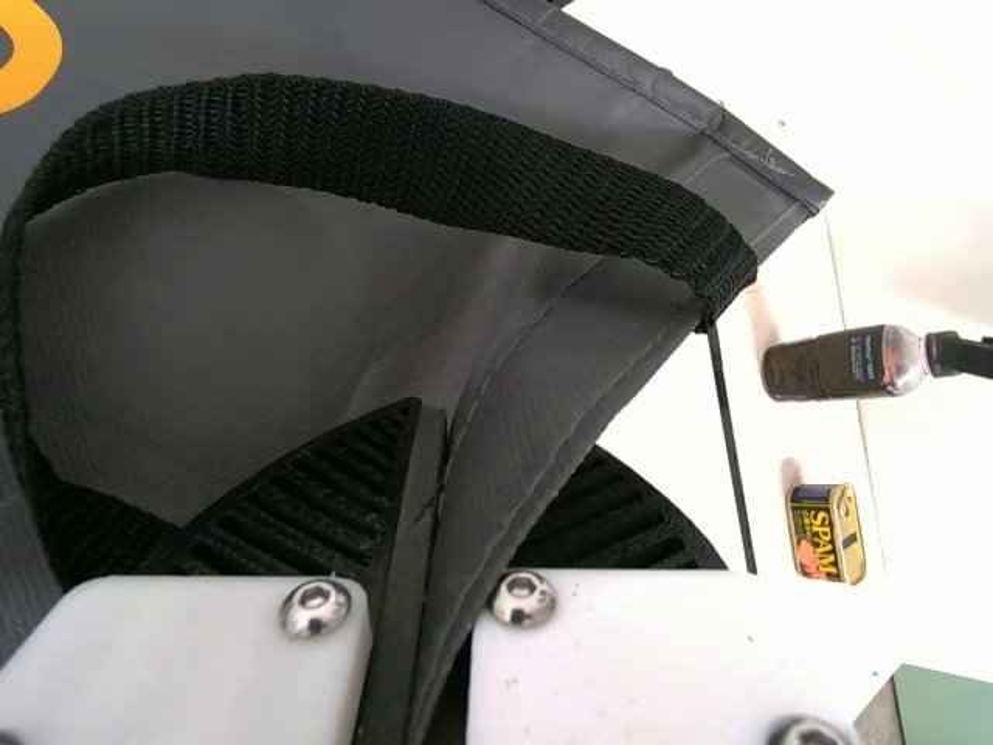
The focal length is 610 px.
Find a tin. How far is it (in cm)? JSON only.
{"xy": [826, 531], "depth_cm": 58.8}
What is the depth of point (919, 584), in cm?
72.0
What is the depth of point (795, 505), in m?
0.61
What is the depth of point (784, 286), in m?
0.67
